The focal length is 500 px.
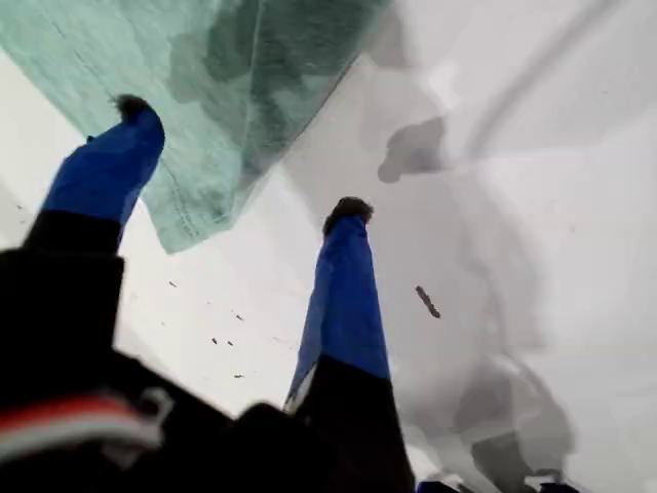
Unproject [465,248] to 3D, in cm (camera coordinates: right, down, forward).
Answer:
(4.9, 0.0, 17.6)

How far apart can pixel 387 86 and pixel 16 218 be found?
0.20m

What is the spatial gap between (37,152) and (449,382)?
0.671 feet

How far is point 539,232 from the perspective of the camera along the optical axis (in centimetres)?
16.1

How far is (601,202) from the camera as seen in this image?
14.8 cm

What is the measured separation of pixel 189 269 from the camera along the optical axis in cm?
23.5

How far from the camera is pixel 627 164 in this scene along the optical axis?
0.14 meters

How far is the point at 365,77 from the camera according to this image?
0.492ft

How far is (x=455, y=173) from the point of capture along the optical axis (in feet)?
0.52

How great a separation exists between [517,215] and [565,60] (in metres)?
0.05

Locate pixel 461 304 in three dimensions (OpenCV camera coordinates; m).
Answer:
(0.053, 0.022, 0.194)

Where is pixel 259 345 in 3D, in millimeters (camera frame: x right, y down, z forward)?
(-34, 50, 256)

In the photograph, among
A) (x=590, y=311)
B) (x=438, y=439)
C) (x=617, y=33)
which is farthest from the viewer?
(x=438, y=439)

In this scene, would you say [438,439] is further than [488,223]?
Yes

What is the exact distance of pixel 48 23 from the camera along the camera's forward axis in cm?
16.9

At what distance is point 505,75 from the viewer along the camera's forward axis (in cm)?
13.7

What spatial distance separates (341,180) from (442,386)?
0.12 metres

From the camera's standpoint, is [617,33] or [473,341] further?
[473,341]

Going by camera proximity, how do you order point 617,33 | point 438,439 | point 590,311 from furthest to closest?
point 438,439 → point 590,311 → point 617,33

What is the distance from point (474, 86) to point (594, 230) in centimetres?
5.8

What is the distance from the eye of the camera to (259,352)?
10.26 inches

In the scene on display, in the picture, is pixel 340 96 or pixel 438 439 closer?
pixel 340 96

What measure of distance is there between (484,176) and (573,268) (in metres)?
0.04
